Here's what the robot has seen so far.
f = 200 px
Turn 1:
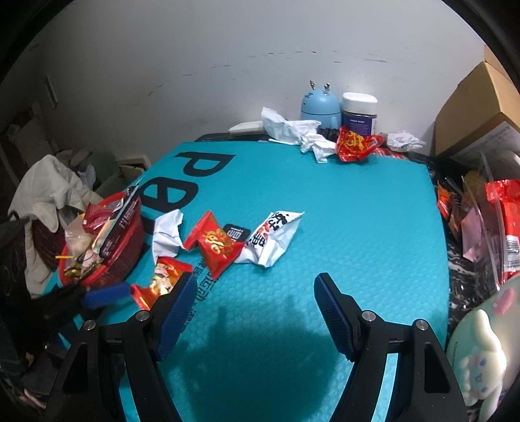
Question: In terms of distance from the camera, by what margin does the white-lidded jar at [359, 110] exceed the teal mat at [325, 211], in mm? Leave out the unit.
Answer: 47

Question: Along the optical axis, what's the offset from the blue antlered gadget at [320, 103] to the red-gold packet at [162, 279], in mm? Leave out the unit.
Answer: -120

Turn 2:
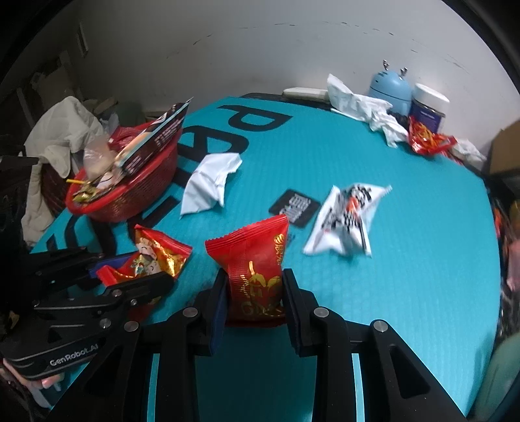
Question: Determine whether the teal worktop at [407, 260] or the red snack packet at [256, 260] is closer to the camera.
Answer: red snack packet

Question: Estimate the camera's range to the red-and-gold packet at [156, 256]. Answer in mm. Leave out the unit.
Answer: 142

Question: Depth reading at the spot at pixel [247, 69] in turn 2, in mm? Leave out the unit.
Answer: 425

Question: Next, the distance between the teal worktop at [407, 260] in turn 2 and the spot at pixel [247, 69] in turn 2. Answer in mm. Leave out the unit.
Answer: 553

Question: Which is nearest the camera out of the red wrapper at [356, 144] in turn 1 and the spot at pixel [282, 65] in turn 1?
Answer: red wrapper at [356, 144] in turn 1

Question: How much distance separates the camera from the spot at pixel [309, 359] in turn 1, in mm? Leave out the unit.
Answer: 131

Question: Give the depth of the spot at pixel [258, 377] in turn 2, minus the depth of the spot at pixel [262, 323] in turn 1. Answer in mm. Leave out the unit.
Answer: -63

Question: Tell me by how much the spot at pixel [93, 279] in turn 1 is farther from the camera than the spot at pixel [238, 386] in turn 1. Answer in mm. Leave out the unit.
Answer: 34

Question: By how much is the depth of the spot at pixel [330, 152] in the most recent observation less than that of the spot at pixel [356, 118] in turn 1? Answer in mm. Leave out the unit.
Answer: 66

